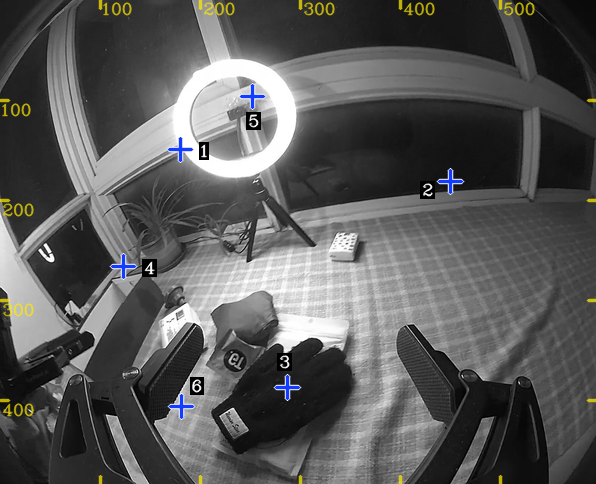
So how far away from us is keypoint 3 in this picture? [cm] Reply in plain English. The scene depth at keypoint 3 is 25.4 cm.
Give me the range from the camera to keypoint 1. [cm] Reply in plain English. The distance between the lens and keypoint 1 is 55.1 cm.
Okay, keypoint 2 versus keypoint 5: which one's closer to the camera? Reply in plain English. The nearer to the camera, of keypoint 2 and keypoint 5, is keypoint 5.
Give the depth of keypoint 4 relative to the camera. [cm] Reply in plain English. Keypoint 4 has a depth from the camera of 80.6 cm.
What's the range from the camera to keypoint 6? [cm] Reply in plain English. Keypoint 6 sits 29.0 cm from the camera.
